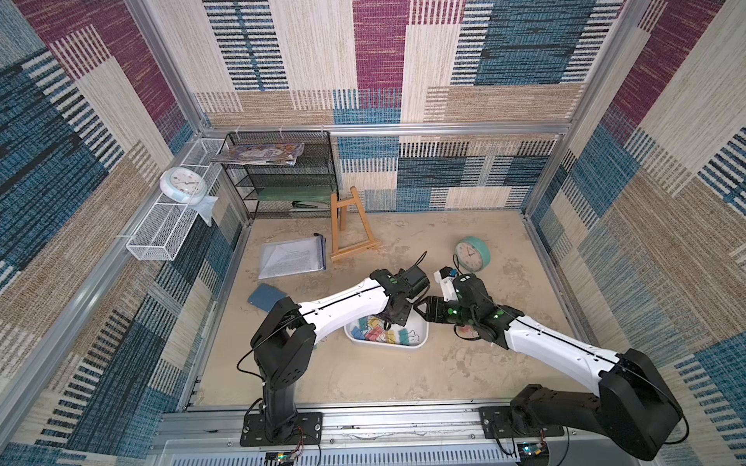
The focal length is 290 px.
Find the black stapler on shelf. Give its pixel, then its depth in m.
(297, 205), 1.127 m
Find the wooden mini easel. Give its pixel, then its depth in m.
(337, 253), 1.043 m
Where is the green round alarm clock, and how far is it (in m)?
(473, 253), 0.990 m
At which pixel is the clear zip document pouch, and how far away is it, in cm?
(281, 258), 108.4 cm
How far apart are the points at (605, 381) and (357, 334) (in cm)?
61.3
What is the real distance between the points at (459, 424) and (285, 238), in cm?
85.0
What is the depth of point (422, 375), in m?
0.83
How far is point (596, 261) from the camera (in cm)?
89.2
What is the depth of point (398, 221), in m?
1.20
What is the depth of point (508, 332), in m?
0.58
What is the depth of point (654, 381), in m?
0.43
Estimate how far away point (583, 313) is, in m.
0.96
